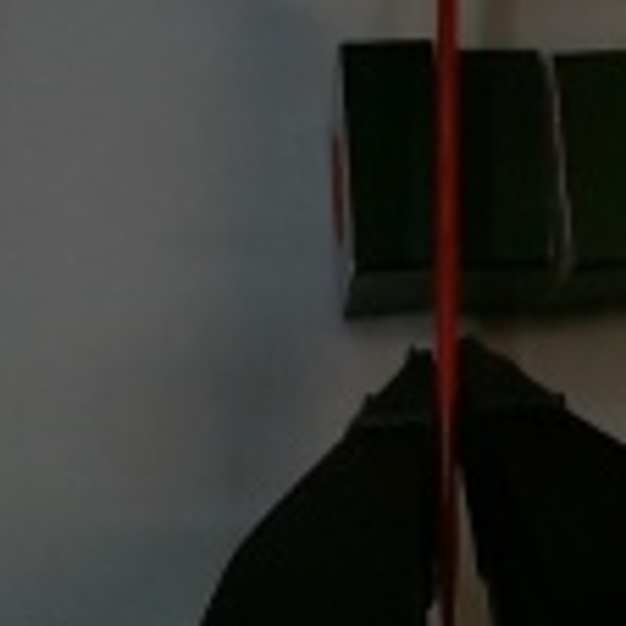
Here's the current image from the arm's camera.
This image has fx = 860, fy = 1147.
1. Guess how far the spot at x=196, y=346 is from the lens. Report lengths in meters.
About 0.194 m.
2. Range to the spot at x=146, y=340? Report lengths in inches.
Close to 7.6 in.
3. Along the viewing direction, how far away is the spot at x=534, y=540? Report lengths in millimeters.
Approximately 84 mm.
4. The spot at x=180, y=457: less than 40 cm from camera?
yes
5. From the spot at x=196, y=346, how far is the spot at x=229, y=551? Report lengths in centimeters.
approx 3.4 cm
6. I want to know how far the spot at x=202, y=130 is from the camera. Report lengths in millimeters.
The depth is 200 mm.
